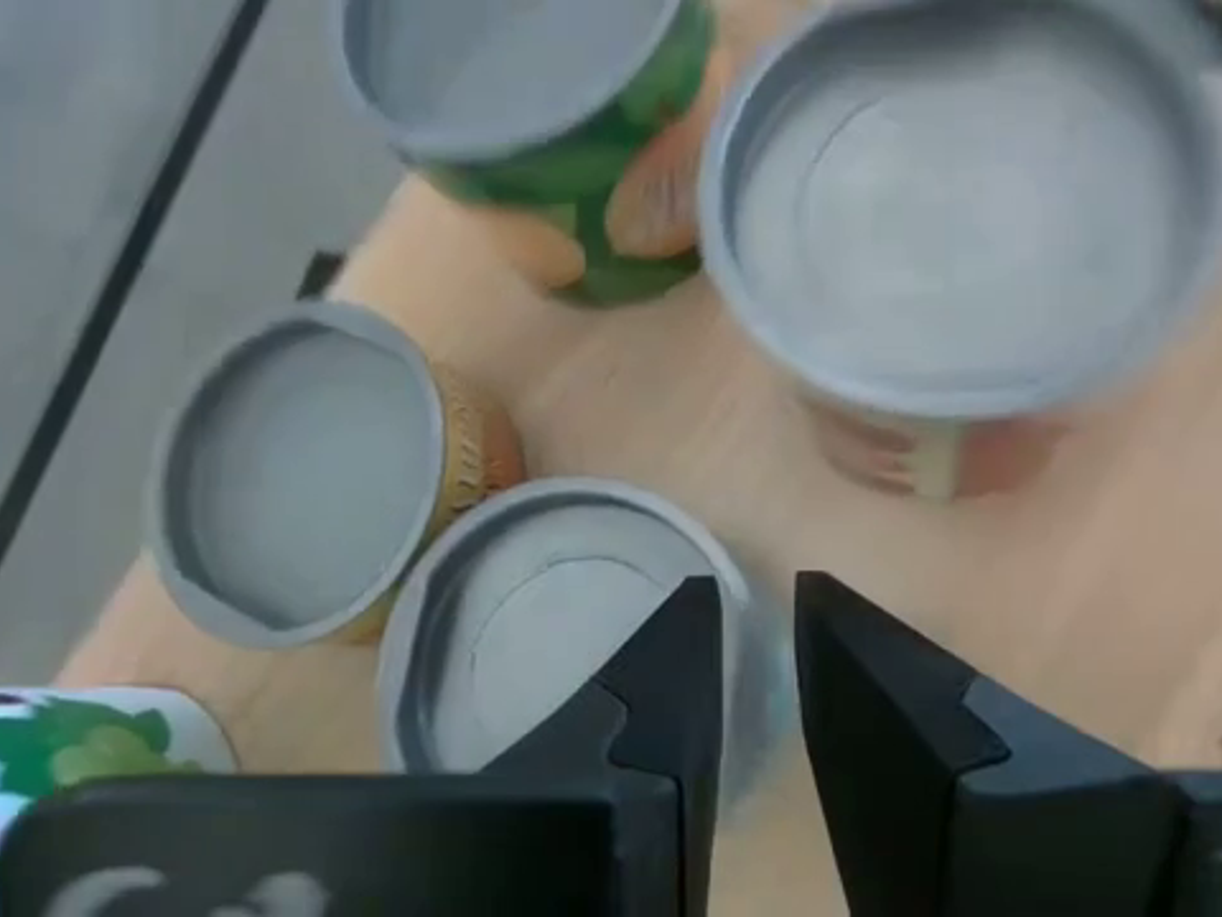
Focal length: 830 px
The can at pixel (x=339, y=444) has a width of 62 millimeters.
Looking through the camera, the green peach label at pixel (x=581, y=205) is about 138 millimeters away.
From where the picture was taken, the can at pixel (x=339, y=444) is about 146 millimeters away.
